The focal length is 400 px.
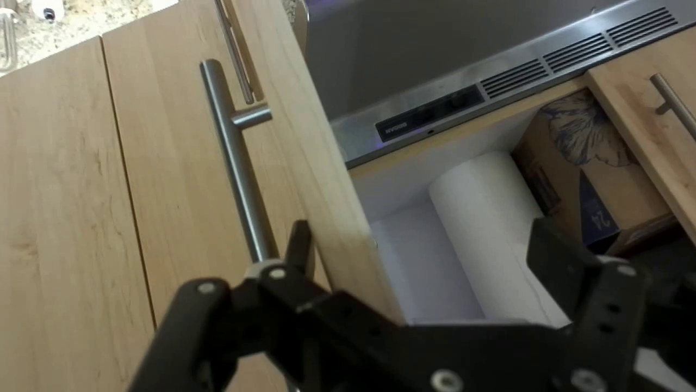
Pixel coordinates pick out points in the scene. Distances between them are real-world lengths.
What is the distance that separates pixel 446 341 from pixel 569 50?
0.561 metres

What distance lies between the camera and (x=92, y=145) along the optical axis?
1.941 feet

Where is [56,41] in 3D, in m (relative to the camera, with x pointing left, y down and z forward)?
(0.773, -0.408, 1.051)

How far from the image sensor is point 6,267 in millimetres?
557

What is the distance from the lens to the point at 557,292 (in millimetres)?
141

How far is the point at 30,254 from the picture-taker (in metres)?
0.557

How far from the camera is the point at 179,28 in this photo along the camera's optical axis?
2.072ft

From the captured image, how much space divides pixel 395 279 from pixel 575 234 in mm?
304

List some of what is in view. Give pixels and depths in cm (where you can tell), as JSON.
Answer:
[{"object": "silver bar handle", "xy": [236, 157]}, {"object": "white roll", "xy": [490, 218], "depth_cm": 62.5}, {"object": "cardboard box", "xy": [597, 169], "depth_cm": 50.5}]

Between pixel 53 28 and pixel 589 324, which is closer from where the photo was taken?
pixel 589 324

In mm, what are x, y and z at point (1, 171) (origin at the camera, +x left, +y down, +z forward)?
(526, -38, 603)

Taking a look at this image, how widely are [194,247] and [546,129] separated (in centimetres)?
50.1

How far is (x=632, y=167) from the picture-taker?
1.632ft

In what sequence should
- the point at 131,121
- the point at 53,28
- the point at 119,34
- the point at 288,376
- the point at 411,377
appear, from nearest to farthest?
1. the point at 411,377
2. the point at 288,376
3. the point at 131,121
4. the point at 119,34
5. the point at 53,28

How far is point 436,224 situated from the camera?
2.459 ft

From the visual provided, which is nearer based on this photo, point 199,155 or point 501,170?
point 199,155

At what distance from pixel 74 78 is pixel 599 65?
77.1 cm

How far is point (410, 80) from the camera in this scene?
0.524 meters
